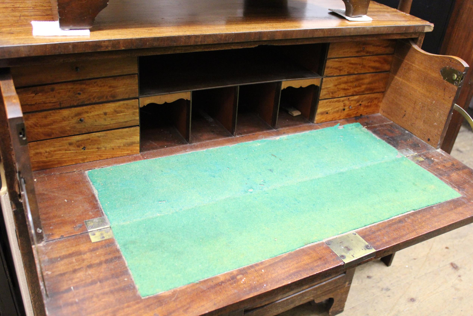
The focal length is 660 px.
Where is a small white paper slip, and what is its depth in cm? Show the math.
Pixel: (55, 29)
Opposite edges: (32, 27), (90, 34)
Apparent span = √((90 - 32)² + (34 - 27)²) = 58 px
Actual span ≈ 9.1 cm
Distance = focal length × actual span / apparent span = 660 × 9.1 / 58 = 103.6 cm
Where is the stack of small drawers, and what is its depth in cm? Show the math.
Pixel: (79, 110)
Opposite edges: (24, 117), (137, 103)
Apparent span = √((137 - 24)² + (117 - 103)²) = 114 px
Actual span ≈ 19.1 cm
Distance = focal length × actual span / apparent span = 660 × 19.1 / 114 = 110.6 cm
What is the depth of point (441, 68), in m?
1.26
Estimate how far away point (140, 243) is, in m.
1.00
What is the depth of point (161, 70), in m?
1.27
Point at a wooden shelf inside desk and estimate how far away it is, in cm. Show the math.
Pixel: (216, 70)
Opposite edges: (139, 75), (317, 73)
Apparent span = √((317 - 139)² + (75 - 73)²) = 178 px
Actual span ≈ 34.8 cm
Distance = focal length × actual span / apparent span = 660 × 34.8 / 178 = 129.0 cm
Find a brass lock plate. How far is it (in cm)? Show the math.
Pixel: (351, 248)
Opposite edges: (325, 242), (374, 255)
Apparent span = √((374 - 325)² + (255 - 242)²) = 51 px
Actual span ≈ 7.9 cm
Distance = focal length × actual span / apparent span = 660 × 7.9 / 51 = 102.2 cm
